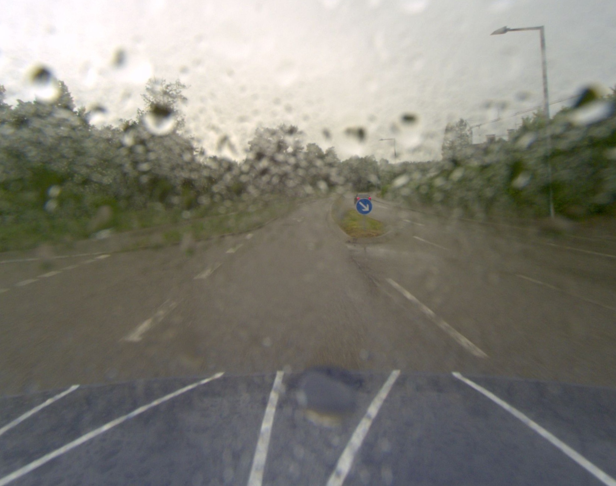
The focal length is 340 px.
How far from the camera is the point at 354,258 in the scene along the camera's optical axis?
9135 millimetres

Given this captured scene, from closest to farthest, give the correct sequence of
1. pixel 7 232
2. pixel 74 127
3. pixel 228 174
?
pixel 7 232 → pixel 74 127 → pixel 228 174

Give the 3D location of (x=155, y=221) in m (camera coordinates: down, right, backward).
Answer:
(-1.11, -7.98, -17.25)

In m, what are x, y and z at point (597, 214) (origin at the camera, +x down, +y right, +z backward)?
(-1.11, 10.14, -12.94)

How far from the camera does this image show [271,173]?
5576 cm

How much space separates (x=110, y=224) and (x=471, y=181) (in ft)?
71.3

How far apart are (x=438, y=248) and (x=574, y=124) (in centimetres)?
949

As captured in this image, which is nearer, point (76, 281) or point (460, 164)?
point (76, 281)

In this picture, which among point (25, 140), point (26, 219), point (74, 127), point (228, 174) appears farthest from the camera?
point (228, 174)

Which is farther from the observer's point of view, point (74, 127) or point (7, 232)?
point (74, 127)

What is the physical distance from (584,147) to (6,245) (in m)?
19.8

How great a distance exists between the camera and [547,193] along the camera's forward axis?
15061 millimetres

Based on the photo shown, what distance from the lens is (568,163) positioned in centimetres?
1367

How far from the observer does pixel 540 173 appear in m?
15.3

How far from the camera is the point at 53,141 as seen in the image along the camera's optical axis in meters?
19.4

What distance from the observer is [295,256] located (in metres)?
9.45

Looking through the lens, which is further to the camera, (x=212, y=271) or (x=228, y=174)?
(x=228, y=174)

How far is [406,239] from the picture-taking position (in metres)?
13.0

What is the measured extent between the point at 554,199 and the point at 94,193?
2361cm

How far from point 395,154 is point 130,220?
3505cm

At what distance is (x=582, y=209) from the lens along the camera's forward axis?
1352 centimetres

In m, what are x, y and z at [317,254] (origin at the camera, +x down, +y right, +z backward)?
(0.28, 0.21, -9.65)

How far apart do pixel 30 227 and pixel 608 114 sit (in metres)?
23.3
